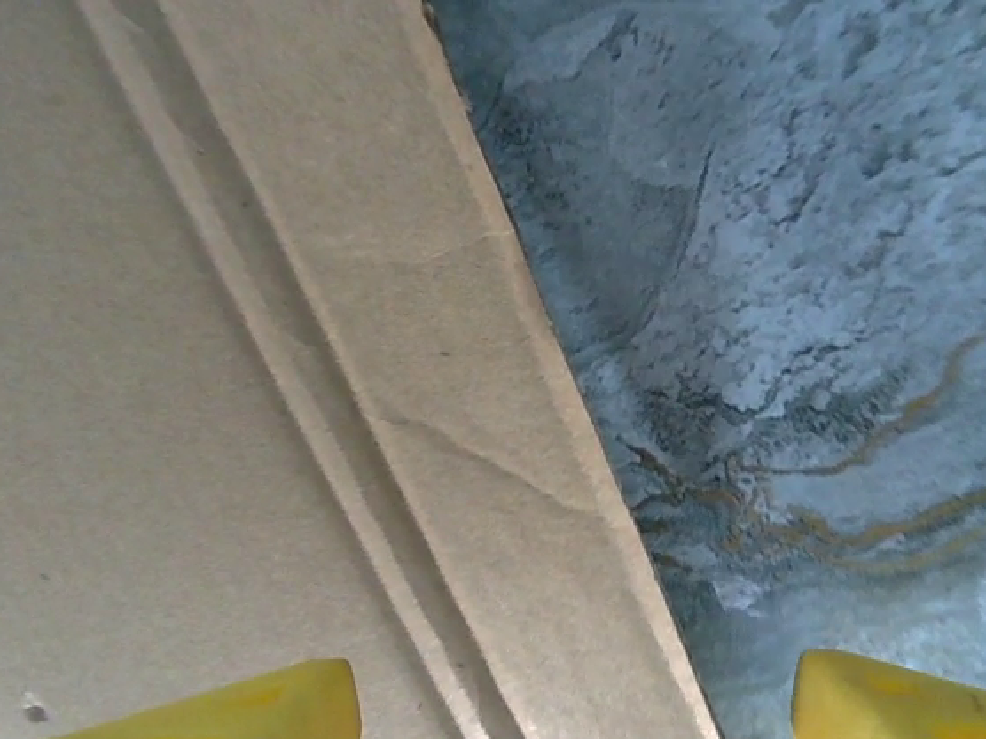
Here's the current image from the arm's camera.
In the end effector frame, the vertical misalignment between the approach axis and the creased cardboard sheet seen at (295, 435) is 1.0 inches up.
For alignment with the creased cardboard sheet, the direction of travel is left.
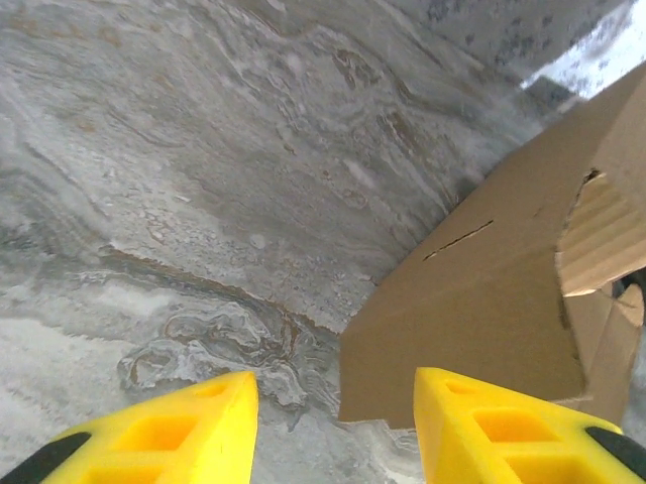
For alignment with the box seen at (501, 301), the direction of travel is right.
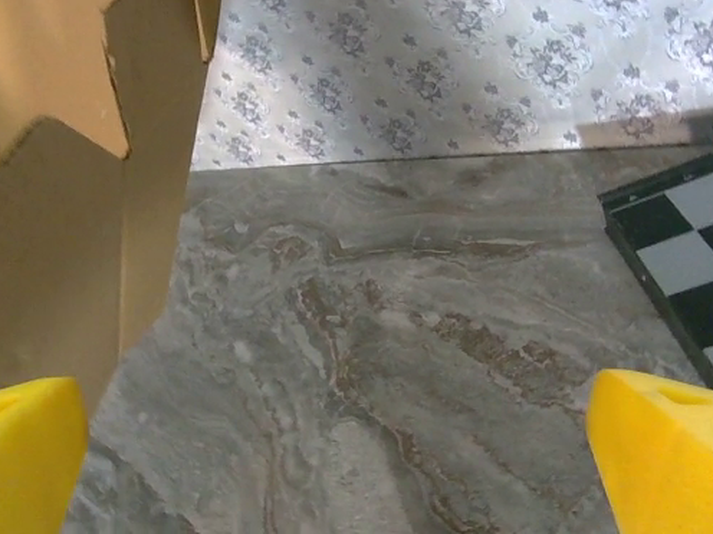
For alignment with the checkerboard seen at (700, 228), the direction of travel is right.
